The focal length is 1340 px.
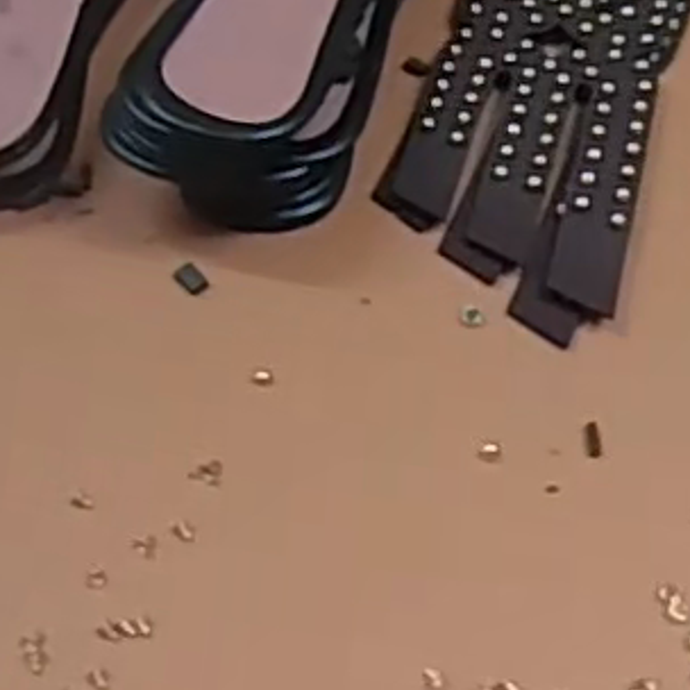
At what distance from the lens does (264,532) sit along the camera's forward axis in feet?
1.090

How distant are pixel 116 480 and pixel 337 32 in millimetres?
144

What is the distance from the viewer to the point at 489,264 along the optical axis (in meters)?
0.384

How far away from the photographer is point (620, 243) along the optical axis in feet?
1.262

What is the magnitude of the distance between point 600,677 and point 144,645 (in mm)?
104

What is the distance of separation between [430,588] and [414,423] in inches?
1.89

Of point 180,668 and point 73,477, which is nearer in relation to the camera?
point 180,668

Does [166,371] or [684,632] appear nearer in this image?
[684,632]

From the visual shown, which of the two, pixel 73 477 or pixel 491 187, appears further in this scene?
pixel 491 187

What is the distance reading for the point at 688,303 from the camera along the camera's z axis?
378 millimetres

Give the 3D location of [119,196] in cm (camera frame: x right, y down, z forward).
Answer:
(-6.8, -4.5, 40.1)

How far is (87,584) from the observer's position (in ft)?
1.055

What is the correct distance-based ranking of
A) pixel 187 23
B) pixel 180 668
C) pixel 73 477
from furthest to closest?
pixel 187 23 → pixel 73 477 → pixel 180 668

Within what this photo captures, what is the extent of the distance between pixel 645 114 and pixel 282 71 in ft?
0.386

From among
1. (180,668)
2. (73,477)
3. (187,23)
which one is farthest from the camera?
(187,23)

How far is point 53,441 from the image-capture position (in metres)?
0.347

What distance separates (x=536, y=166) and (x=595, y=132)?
2.2cm

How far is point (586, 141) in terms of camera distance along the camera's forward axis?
0.405 metres

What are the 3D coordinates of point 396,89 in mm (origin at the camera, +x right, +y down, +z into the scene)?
(16, -82, 430)

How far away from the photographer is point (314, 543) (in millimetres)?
331

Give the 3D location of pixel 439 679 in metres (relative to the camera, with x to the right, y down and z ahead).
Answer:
(0.021, 0.075, 0.309)

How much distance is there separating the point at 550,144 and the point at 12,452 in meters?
0.182

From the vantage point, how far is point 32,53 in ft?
1.318
